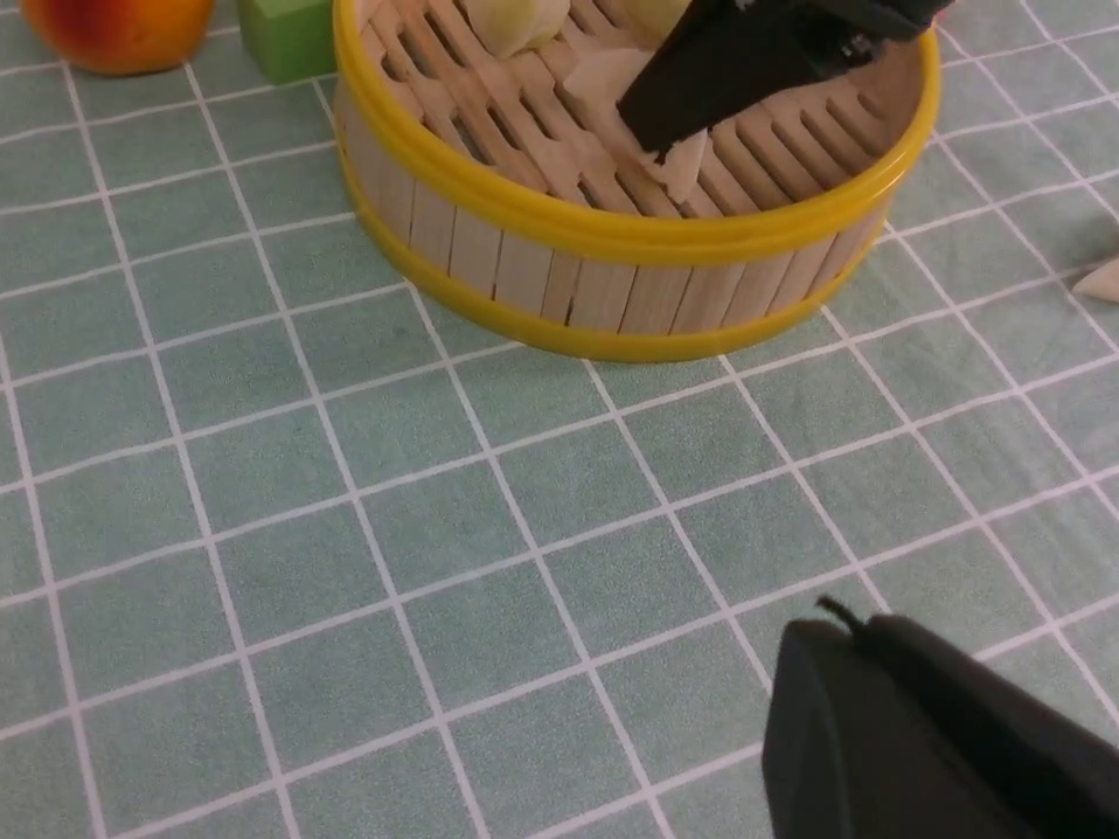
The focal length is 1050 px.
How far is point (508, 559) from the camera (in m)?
0.34
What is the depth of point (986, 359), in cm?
39.4
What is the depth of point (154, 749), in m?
0.30
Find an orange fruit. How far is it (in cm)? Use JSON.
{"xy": [118, 36], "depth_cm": 41.2}
